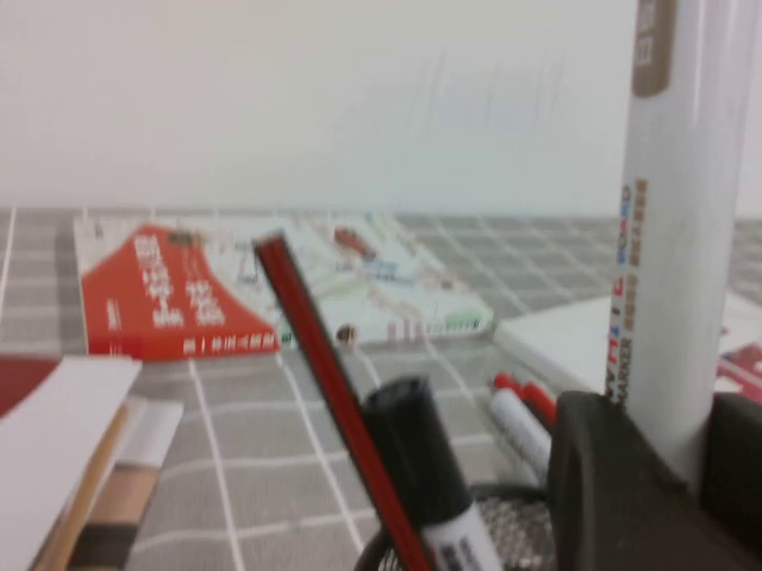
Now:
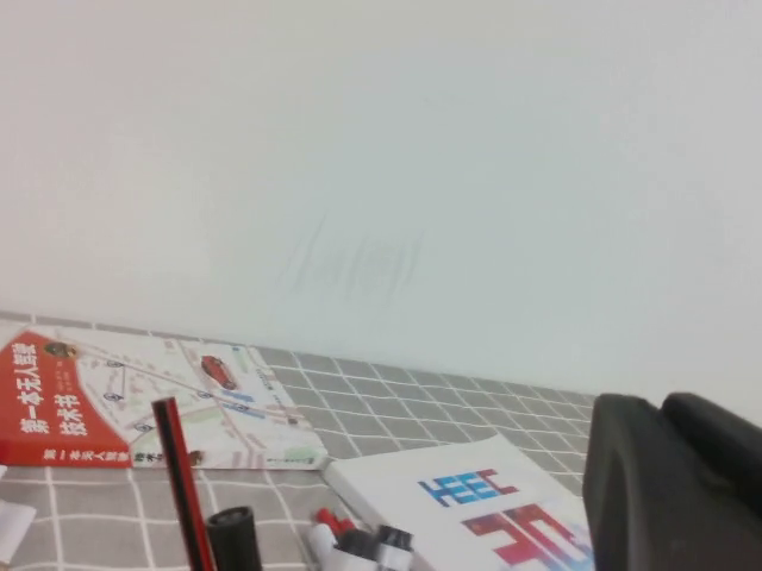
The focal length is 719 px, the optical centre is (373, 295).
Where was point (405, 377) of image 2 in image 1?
[564, 227]
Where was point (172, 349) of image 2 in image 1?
[300, 225]
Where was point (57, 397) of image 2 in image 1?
[188, 287]
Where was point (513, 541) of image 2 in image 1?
[738, 387]
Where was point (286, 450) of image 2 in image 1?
[445, 315]
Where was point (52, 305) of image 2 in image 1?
[171, 197]
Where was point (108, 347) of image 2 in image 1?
[234, 231]
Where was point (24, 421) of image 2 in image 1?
[156, 315]
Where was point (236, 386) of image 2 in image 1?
[376, 255]
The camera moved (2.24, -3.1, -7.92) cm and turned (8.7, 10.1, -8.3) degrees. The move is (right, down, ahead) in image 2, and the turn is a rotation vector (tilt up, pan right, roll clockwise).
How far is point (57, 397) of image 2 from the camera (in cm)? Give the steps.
Same point in image 1: (188, 287)
Lens distortion: small
Corrected for the turn = (188, 287) rotated by (-8.7, -10.1, 8.3) degrees = (38, 361)
Shift in y = 361 − 397 = -36 px
Pixels from centre = 361 − 295 = 66 px
Depth = (focal length × move down − pixels from centre × move ahead) / shift = (719 × (-3.1) − 66 × (-7.92)) / (-36) = (-2228.9 − (-522.72)) / (-36) = -1706.18 / (-36) = 47.4 cm
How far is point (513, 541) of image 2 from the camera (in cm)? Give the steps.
Same point in image 1: (738, 387)
Lens distortion: small
Corrected for the turn = (738, 387) rotated by (-8.7, -10.1, 8.3) degrees = (576, 532)
Shift in x = 576 − 513 = 63 px
Pixels from centre = 576 − 373 = 203 px
Depth = (focal length × move right − pixels from centre × move ahead) / shift = (719 × 2.24 − 203 × (-7.92)) / 63 = (1610.56 − (-1607.76)) / 63 = 3218.32 / 63 = 51.1 cm
